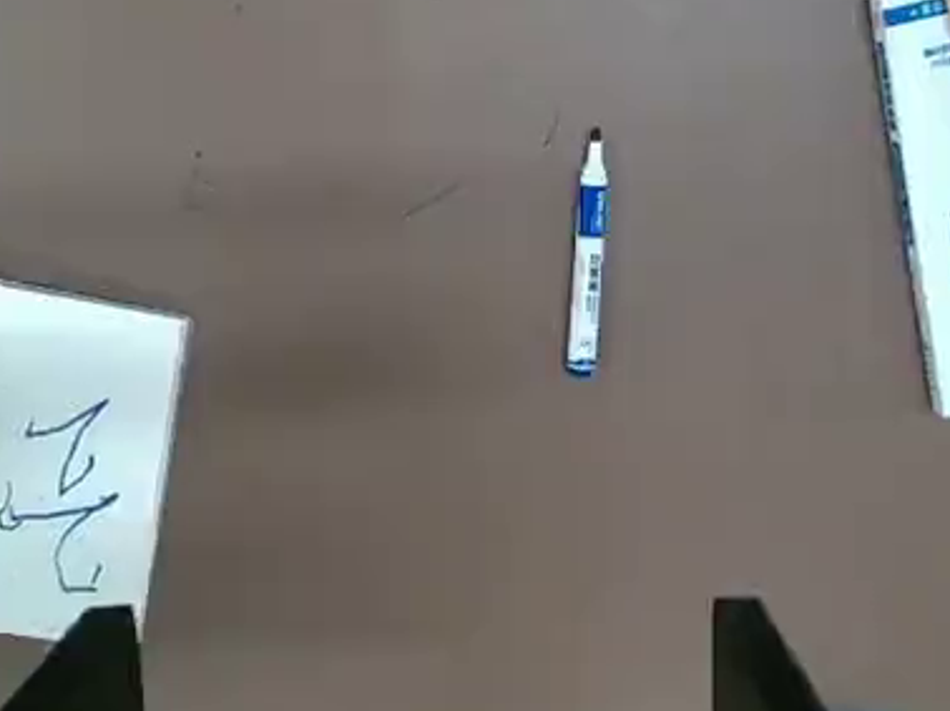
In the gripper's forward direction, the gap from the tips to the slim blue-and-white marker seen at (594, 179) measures 14.8 inches.
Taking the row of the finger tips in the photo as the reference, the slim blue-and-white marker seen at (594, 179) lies above it.
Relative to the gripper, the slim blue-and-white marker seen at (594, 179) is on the right.
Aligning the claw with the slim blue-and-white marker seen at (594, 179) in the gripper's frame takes 2.5 inches to the right and 2.3 inches up.
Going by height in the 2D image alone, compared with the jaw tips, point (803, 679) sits lower.
